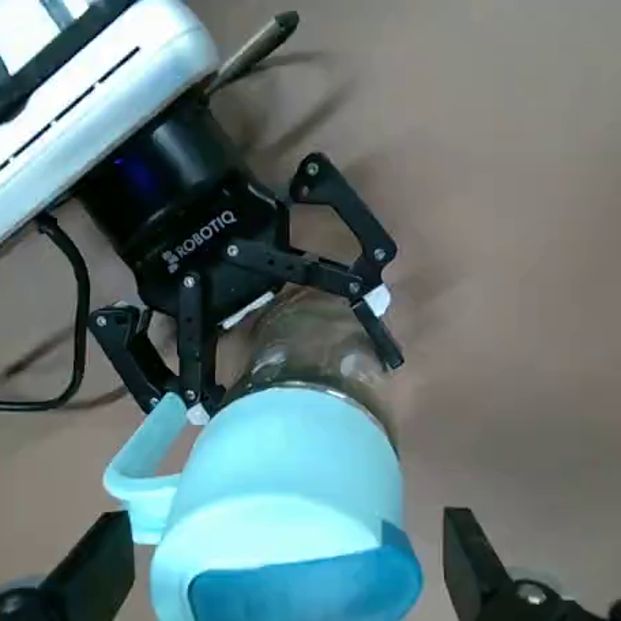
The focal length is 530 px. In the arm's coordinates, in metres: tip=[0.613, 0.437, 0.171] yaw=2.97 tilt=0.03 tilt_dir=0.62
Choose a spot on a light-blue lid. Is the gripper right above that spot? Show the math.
Light-blue lid: pixel (278, 545)
Spot straight below the gripper: (291, 514)
Offset right in the image ~ 0.000 m
Offset up in the image ~ 0.011 m (as if seen from straight overhead; perspective puts the point's pixel below the landing spot)
Image right, in the arm's axes = (cos(yaw), sin(yaw)) = (cos(2.97), sin(2.97)) = (-0.985, 0.171)
Image up, in the arm's axes = (-sin(yaw), cos(yaw)) = (-0.171, -0.985)
Move = offset right * image right + offset up * image up = 0.000 * (-0.985, 0.171) + 0.011 * (-0.171, -0.985) = (-0.002, -0.011) m
Target = tip + move = (0.613, 0.437) + (-0.002, -0.011) = (0.611, 0.426) m
Length of the move = sqrt((-0.002)**2 + (-0.011)**2) = 0.011 m
Lined up (within 0.02 m)? 0.011 < 0.02, so yes
